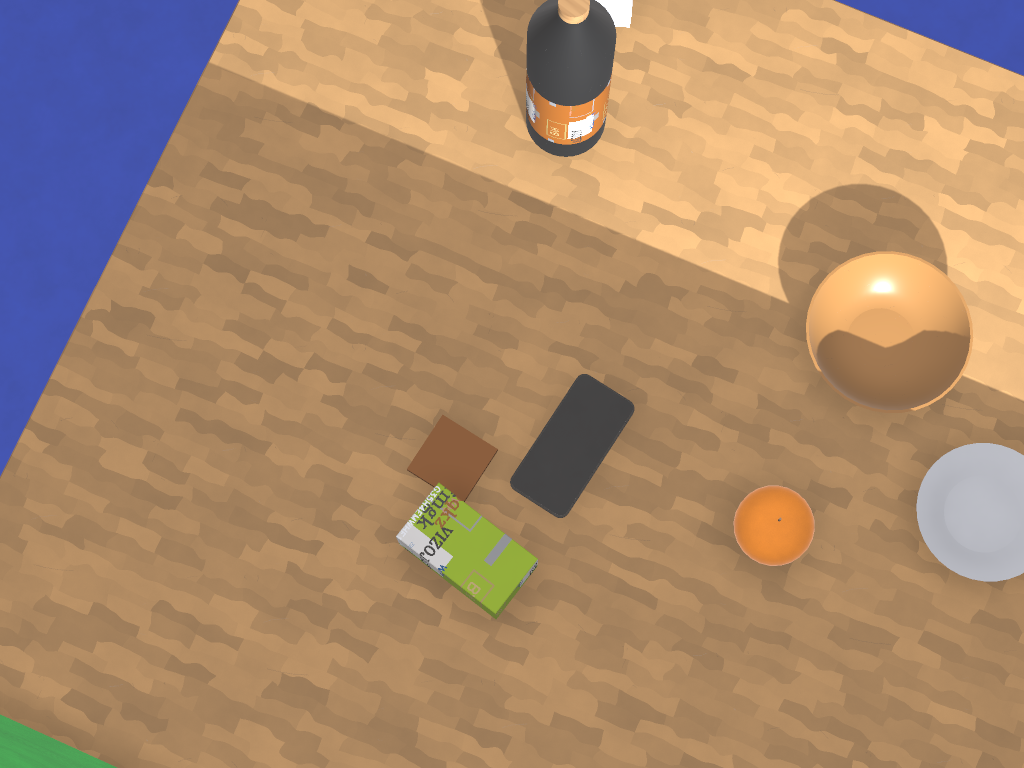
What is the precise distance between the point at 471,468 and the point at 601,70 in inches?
17.26

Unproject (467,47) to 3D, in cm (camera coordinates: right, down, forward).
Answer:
(-5.0, -37.5, 208.6)

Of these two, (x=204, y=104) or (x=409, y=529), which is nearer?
(x=409, y=529)

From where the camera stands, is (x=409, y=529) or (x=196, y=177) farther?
(x=196, y=177)

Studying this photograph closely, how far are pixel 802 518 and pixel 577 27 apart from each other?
54.2 centimetres

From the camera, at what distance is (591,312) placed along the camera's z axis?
6.627 feet

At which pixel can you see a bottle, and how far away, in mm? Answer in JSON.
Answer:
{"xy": [568, 75], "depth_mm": 1829}

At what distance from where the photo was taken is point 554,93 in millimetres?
1881

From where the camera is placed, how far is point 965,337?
1.97 meters

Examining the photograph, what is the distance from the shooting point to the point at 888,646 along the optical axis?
1942 millimetres

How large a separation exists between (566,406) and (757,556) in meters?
0.26

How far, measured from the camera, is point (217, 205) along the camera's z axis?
204.7 cm

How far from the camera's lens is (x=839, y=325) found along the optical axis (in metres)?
2.01

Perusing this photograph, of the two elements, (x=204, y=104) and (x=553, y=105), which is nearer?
(x=553, y=105)

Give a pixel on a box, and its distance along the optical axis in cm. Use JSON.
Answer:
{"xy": [467, 550], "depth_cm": 190.1}

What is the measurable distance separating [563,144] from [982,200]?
1.517ft

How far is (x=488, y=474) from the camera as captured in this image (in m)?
1.98

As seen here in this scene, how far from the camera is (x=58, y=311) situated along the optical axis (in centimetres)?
280.8

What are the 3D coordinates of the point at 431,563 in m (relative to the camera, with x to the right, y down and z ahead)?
(-0.082, 0.182, 1.899)
